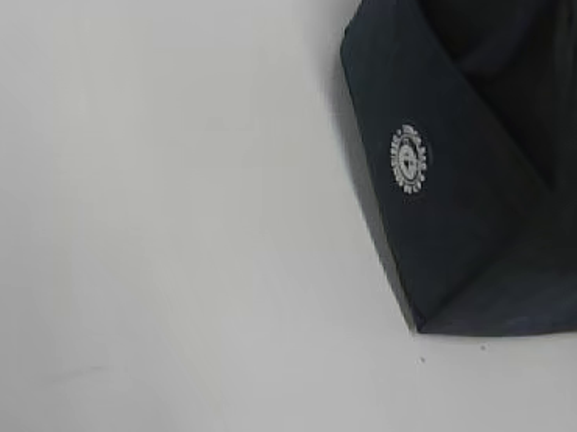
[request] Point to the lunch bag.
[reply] [549, 99]
